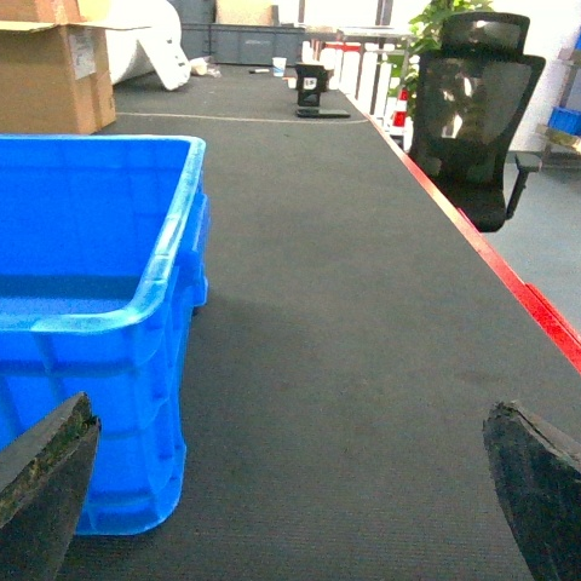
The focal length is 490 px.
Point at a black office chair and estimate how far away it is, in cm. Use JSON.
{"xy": [472, 110], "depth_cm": 202.3}
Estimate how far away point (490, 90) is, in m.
1.968
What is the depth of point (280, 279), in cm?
59.9
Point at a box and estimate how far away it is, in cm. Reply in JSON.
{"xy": [0, 401], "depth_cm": 23.6}
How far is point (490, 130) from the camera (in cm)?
200.9
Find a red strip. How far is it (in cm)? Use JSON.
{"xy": [568, 338], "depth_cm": 51.9}
